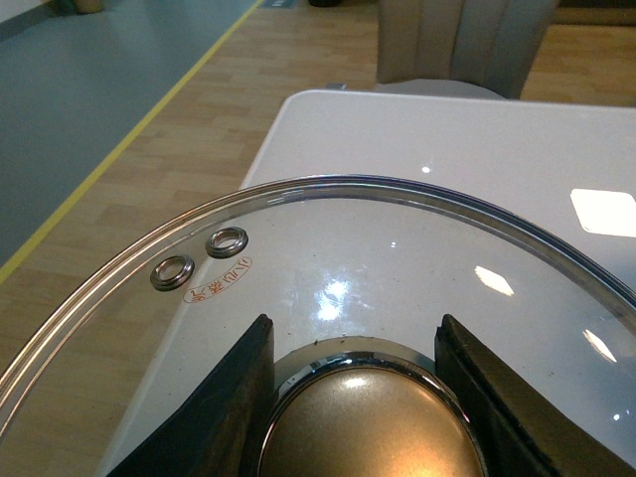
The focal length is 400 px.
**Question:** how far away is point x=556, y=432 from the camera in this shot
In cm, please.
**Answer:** 6.2

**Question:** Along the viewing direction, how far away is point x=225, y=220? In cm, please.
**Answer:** 17.4

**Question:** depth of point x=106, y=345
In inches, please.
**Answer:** 5.9

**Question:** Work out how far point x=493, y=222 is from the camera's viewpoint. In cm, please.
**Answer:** 16.9

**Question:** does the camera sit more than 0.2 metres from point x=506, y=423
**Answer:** No

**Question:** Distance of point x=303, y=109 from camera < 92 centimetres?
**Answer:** Yes

